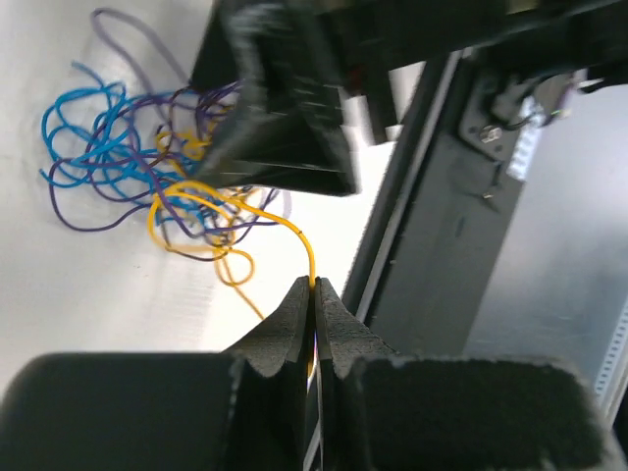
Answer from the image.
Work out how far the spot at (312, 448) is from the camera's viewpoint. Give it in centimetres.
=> About 9.9cm.
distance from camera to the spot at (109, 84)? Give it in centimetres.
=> About 19.8cm.
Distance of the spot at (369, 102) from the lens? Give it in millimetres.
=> About 142mm.
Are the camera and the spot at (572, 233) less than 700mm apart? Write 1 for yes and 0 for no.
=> 1
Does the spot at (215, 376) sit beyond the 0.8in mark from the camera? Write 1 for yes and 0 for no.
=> 1
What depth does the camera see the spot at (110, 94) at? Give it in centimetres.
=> About 19.9cm.
